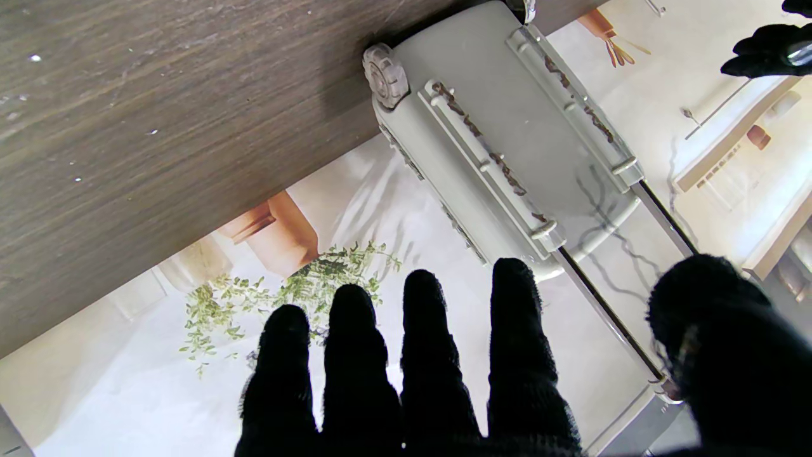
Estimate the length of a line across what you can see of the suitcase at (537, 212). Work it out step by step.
Actual size ~ 17.9 cm
Edges: (478, 258), (626, 146)
Size in pixels = sqrt((626 - 478)**2 + (258 - 146)**2) = 186 px
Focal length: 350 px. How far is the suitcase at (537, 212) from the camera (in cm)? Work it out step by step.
Distance from the camera = focal length * actual size / size in pixels = 350 * 17.9 / 186 = 33.7 cm
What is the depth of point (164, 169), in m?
0.31
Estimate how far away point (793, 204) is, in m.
0.64
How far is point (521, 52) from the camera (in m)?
0.34
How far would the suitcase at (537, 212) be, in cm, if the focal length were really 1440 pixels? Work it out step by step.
Distance from the camera = focal length * actual size / size in pixels = 1440 * 17.9 / 186 = 138.6 cm
